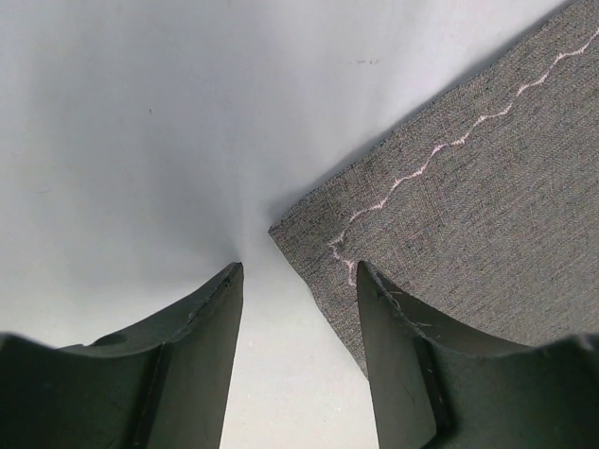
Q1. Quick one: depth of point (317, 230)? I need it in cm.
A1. Looks like 15.6 centimetres.

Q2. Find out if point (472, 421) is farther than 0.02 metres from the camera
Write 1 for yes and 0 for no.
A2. 1

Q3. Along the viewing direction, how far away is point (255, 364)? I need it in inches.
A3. That's 6.8 inches.

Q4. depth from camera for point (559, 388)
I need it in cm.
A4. Estimated at 3.8 centimetres.

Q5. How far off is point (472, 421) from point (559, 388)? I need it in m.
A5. About 0.022 metres, straight-line.

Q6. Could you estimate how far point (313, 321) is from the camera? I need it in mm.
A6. Estimated at 175 millimetres.

